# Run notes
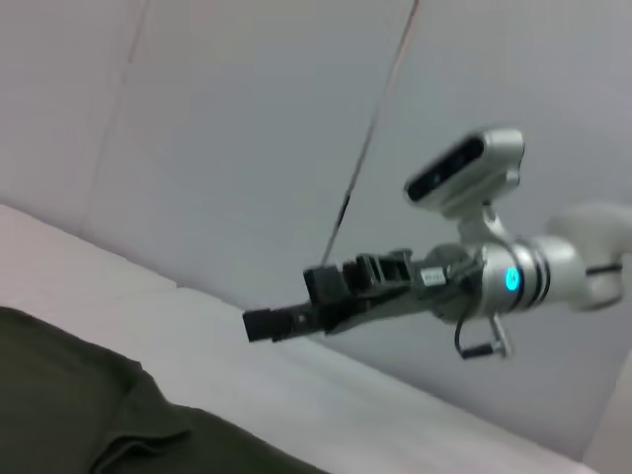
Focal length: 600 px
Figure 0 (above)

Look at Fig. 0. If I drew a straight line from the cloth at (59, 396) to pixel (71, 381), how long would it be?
27 mm
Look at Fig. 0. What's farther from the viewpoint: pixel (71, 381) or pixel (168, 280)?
Pixel (168, 280)
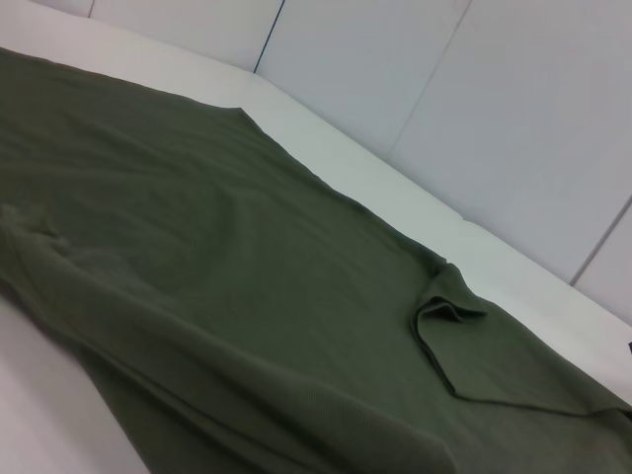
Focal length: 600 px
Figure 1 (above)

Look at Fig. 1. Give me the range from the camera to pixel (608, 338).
725 mm
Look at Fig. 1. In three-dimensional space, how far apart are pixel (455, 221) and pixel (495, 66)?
266 mm
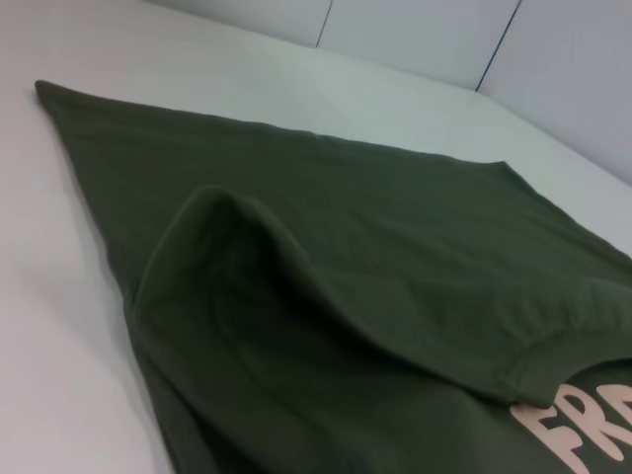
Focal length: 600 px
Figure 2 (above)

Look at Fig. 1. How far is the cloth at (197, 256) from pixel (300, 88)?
859 mm
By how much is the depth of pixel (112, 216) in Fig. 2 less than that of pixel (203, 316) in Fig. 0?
412 mm
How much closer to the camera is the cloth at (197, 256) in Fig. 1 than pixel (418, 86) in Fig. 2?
594 mm
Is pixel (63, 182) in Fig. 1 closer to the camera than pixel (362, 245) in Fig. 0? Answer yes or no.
Yes
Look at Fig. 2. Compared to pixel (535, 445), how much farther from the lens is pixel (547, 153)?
628 mm
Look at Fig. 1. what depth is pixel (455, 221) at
923 mm
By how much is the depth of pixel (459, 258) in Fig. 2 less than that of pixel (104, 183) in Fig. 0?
466 mm
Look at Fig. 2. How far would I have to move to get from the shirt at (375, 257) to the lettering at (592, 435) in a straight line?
165 mm
